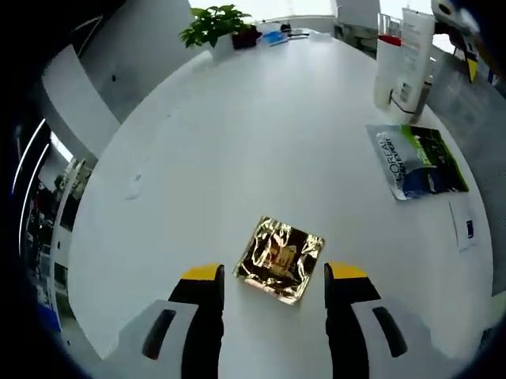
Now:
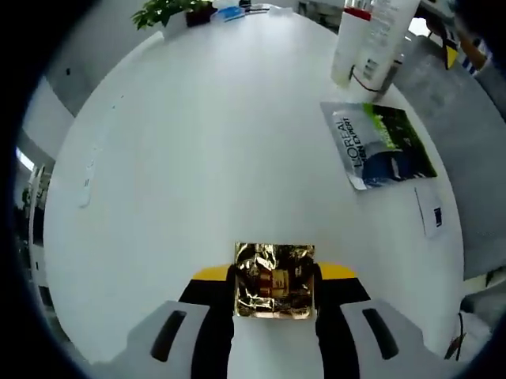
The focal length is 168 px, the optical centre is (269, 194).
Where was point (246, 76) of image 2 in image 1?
[300, 99]
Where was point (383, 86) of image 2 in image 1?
[418, 108]
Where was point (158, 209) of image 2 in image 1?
[218, 206]
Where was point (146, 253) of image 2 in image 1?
[198, 244]
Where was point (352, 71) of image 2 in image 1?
[391, 95]
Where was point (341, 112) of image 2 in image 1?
[383, 133]
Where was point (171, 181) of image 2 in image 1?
[233, 183]
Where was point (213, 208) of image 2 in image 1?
[273, 209]
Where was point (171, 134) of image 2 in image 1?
[234, 144]
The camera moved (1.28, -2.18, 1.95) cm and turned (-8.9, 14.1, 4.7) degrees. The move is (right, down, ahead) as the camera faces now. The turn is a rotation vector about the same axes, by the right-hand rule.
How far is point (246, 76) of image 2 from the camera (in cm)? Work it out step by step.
Match in image 1: (300, 99)
Lens distortion: too large to triangulate
Depth by eye: about 20.2 cm
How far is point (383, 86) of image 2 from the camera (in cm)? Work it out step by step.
Match in image 1: (418, 108)
Lens distortion: too large to triangulate
Depth by eye: about 15.0 cm
